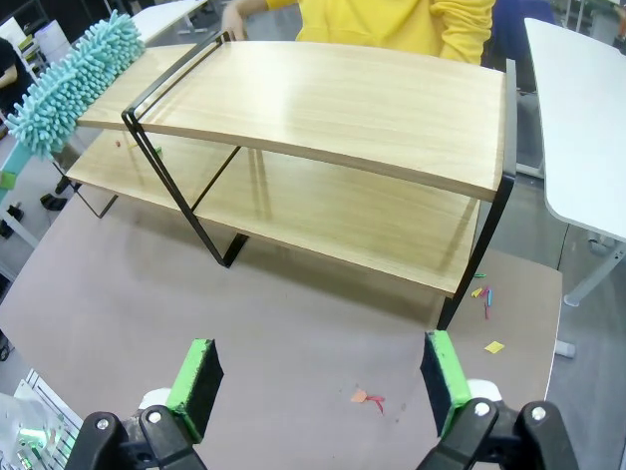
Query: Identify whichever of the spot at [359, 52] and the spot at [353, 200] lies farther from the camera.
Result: The spot at [353, 200]
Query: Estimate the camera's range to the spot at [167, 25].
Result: 161.2 centimetres
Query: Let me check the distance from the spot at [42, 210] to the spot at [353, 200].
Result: 287.7 centimetres
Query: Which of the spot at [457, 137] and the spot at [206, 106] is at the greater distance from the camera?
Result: The spot at [206, 106]
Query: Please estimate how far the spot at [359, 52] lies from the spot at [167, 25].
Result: 173.4 centimetres
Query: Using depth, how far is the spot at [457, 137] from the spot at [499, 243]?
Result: 126.2 centimetres
